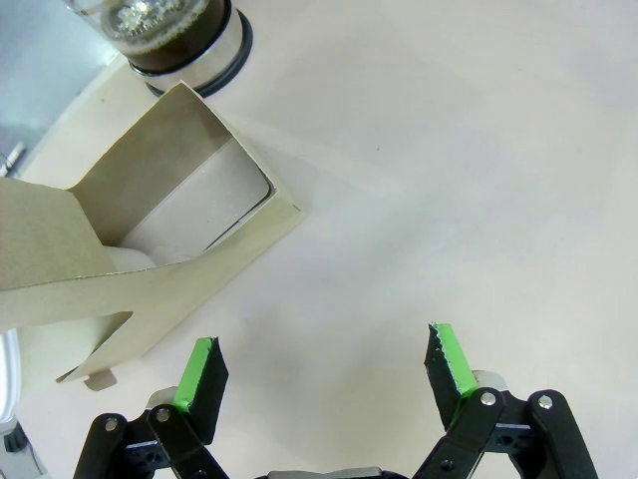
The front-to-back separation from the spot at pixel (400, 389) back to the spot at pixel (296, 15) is 3.4 cm.
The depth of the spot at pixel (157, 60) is 21.6 cm.
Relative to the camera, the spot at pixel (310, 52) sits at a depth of 25.5 cm.
